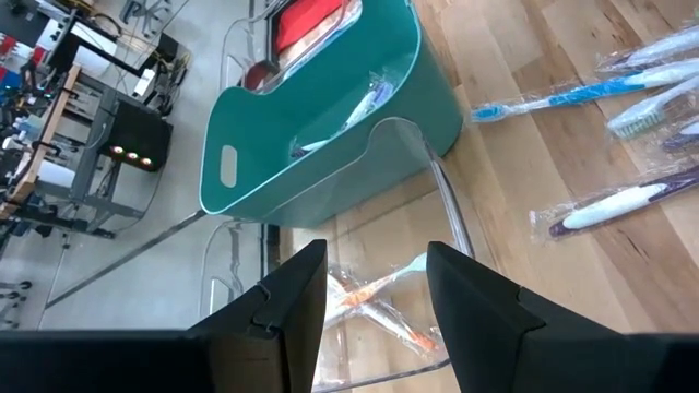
How far into the scene is point (87, 109), counting from the camera in centimeters? Answer in a sentence. The camera is 319.3 cm from point (87, 109).
How far into the scene is point (655, 264), counting from the camera in centimeters? Answer in a sentence. The camera is 21.7 cm from point (655, 264).
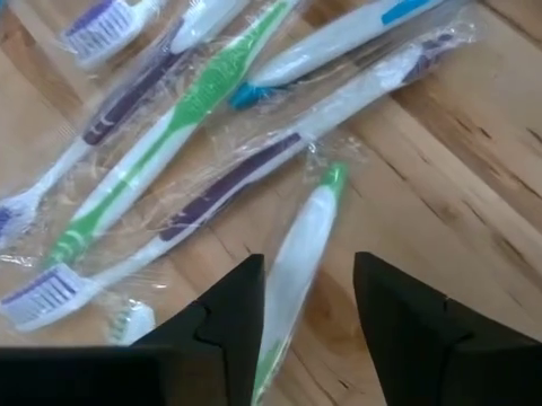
How far into the scene is the wrapped green-and-white plastic toothbrush at (300, 254), counting from the camera in centimeters? Answer in a sentence. The camera is 12.2 cm from the wrapped green-and-white plastic toothbrush at (300, 254).
How far into the scene is point (472, 265), counting from the camera in centimeters? Answer in a sentence. The camera is 11.1 cm from point (472, 265).
